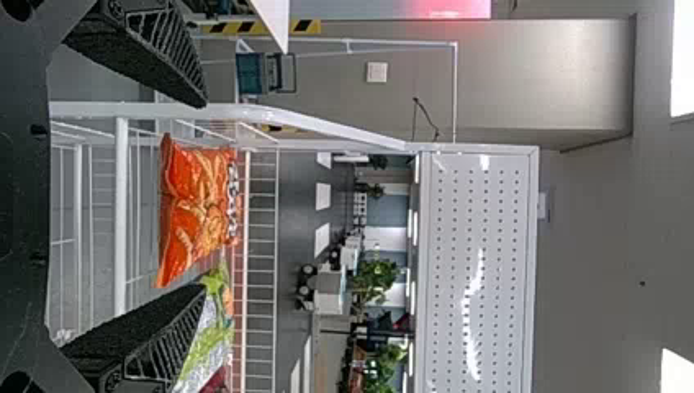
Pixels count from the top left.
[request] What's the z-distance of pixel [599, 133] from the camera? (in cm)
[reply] 215.4cm
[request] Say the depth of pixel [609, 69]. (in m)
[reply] 2.069m
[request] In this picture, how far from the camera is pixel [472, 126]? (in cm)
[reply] 216.1cm
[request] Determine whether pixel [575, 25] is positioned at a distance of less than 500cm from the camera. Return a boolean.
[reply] True
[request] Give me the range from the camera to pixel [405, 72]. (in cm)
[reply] 219.7cm
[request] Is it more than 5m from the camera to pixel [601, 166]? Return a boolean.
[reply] False
